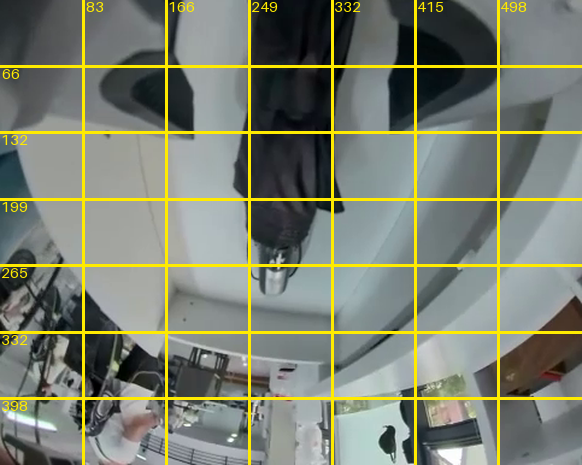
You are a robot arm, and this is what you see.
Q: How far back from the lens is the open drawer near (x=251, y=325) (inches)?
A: 10.2
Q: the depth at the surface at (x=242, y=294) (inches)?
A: 10.4
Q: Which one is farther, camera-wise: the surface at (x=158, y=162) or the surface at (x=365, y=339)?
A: surface at (x=365, y=339)
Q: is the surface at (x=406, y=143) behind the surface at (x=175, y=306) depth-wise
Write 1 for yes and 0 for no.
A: 0
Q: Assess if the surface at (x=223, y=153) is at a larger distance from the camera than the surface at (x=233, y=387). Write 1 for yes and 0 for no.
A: 0
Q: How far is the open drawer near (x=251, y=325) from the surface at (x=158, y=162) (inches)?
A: 9.8
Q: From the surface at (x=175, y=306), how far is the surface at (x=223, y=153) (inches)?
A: 9.8
